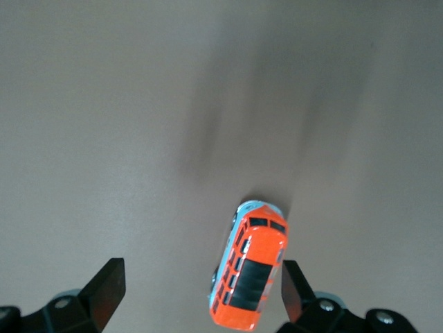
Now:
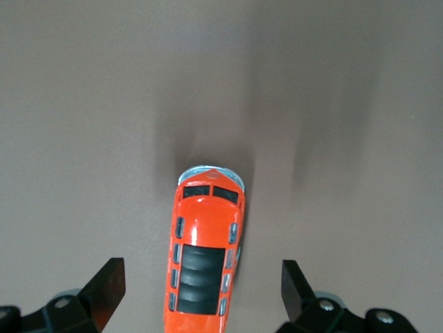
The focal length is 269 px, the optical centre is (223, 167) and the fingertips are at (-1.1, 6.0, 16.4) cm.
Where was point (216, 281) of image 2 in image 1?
[261, 287]
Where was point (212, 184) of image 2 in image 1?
[268, 218]
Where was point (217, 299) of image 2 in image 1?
[258, 300]
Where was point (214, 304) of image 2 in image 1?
[255, 303]
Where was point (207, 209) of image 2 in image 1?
[265, 236]
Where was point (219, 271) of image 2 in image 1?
[265, 280]
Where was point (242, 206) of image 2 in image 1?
[286, 236]
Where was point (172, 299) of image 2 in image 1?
[227, 296]
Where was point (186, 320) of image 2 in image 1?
[234, 312]
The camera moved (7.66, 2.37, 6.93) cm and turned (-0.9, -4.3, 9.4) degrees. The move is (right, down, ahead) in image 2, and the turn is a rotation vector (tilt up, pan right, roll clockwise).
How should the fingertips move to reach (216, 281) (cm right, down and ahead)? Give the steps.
Same point in image 1: (261, 287)
Lens distortion: small
Without the rotation = (261, 287) rotated by (0.9, 4.3, -9.4) degrees = (300, 274)
Disparity in x = 300 - 216 = 84 px
Pixels from centre = 300 - 223 = 77 px
Depth = (focal length × move right - pixels from centre × move ahead) / disparity = (269 × 7.66 - 77 × 6.93) / 84 = (2060.54 - 533.61) / 84 = 1526.93 / 84 = 18.2 cm
Right of the camera = (x - centre x) × depth / focal length = (216 - 223) × 18.2 / 269 = -0.5 cm
Down from the camera = (y - centre y) × depth / focal length = (281 - 167) × 18.2 / 269 = 7.7 cm
From the fingertips = (right, down, depth) - fingertips = (-0.5, 7.7, 18.2) - (-1.1, 6.0, 16.4) = (0.6, 1.7, 1.8) cm
Between the fingers? no
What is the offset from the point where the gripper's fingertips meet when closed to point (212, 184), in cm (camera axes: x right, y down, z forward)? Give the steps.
Same point in image 1: (268, 218)
Lens distortion: small
Without the rotation = (268, 218) rotated by (0.9, 4.3, -9.4) degrees = (296, 205)
Disparity in x = 296 - 212 = 84 px
Pixels from centre = 296 - 223 = 73 px
Depth = (focal length × move right - pixels from centre × move ahead) / disparity = (269 × 7.66 - 73 × 6.93) / 84 = (2060.54 - 505.89) / 84 = 1554.65 / 84 = 18.5 cm
Right of the camera = (x - centre x) × depth / focal length = (212 - 223) × 18.5 / 269 = -0.8 cm
Down from the camera = (y - centre y) × depth / focal length = (184 - 167) × 18.5 / 269 = 1.2 cm
From the fingertips = (right, down, depth) - fingertips = (-0.8, 1.2, 18.5) - (-1.1, 6.0, 16.4) = (0.3, -4.8, 2.1) cm
Between the fingers? no
